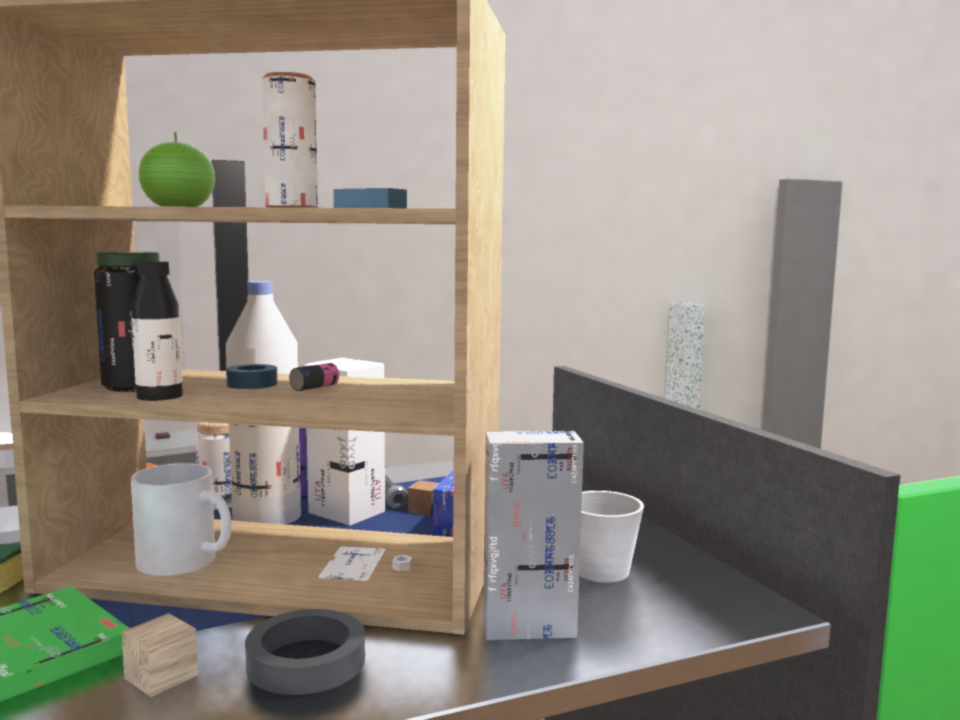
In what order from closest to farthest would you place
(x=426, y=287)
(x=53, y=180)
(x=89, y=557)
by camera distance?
(x=53, y=180) → (x=89, y=557) → (x=426, y=287)

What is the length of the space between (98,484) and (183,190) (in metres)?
0.362

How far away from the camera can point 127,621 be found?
2.530 feet

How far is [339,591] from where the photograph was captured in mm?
816

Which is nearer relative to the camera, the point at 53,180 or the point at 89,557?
the point at 53,180

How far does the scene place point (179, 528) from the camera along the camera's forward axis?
84.5 centimetres

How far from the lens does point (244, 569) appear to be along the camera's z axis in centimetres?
86.6

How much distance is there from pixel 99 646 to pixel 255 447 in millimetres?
338

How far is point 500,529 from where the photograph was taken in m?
0.731

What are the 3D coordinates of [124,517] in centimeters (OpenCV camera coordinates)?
(-43.6, 19.3, 97.8)

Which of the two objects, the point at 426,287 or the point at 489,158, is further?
the point at 426,287

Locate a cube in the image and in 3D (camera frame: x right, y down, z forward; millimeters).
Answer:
(421,498), at (-79, 186, 1071)

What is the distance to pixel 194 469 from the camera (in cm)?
91.0

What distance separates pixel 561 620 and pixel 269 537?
39.1cm

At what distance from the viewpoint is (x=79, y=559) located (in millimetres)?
887

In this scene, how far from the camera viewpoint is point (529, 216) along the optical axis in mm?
3999

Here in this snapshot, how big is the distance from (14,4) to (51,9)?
30mm

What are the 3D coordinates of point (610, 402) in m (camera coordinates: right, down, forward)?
(0.202, 0.066, 1.234)
